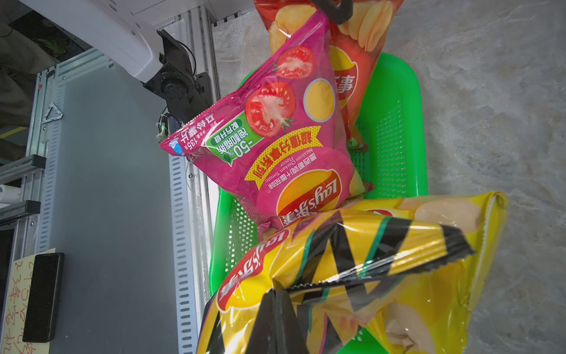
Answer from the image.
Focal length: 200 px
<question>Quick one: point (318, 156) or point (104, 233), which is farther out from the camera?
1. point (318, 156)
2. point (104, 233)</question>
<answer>2.</answer>
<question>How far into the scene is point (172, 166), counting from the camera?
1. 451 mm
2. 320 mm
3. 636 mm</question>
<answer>1.</answer>
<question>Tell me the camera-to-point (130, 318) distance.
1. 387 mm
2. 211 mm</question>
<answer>1.</answer>
